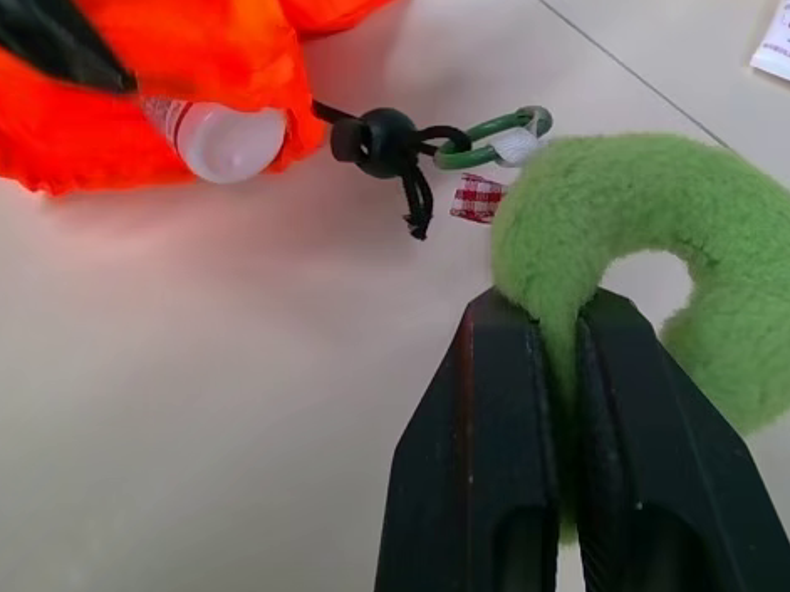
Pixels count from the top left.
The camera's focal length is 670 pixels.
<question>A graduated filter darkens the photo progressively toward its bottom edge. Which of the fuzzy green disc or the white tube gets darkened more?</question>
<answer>the fuzzy green disc</answer>
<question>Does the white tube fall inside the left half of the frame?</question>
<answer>yes</answer>
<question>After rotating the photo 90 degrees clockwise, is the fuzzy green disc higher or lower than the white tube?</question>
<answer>lower</answer>
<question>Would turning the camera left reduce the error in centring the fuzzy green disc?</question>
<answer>no</answer>
